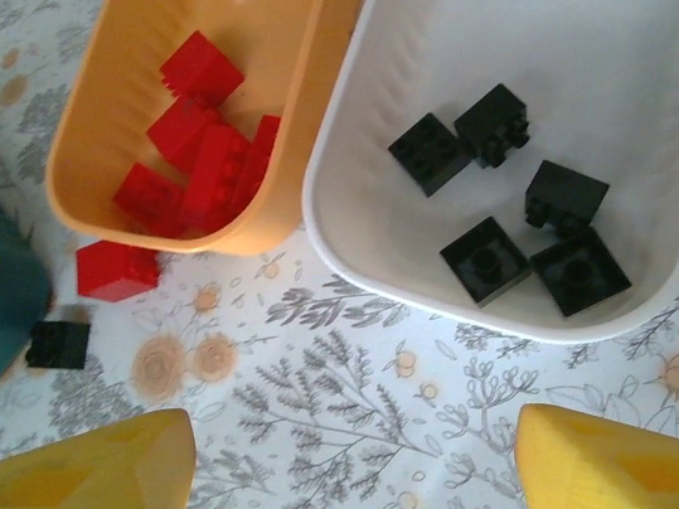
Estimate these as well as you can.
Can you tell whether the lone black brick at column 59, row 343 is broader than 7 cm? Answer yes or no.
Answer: no
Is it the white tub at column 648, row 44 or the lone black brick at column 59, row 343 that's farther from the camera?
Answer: the lone black brick
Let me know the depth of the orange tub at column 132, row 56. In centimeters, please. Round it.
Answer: 34 cm
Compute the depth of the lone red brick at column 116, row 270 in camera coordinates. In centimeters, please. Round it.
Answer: 31 cm
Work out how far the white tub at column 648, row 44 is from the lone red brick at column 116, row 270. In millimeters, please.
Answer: 330 mm
